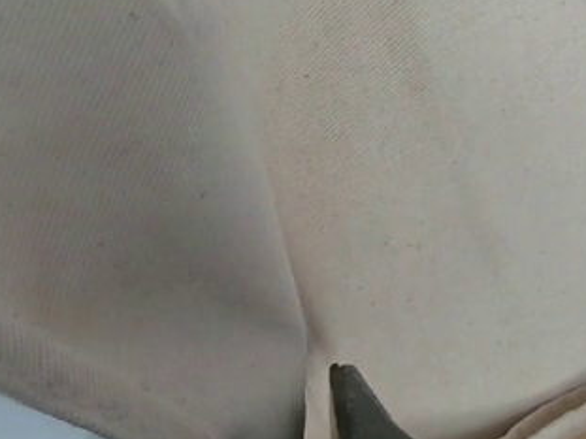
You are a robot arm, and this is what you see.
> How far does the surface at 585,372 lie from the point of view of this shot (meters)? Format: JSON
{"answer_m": 0.182}
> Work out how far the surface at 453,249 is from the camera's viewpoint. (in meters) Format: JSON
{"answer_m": 0.151}
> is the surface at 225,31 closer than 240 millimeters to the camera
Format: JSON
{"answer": true}
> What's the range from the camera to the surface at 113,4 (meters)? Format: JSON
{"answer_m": 0.110}
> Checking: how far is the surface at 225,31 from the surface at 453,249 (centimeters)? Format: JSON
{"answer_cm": 6.6}
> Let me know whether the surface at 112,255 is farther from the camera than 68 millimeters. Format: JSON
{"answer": true}
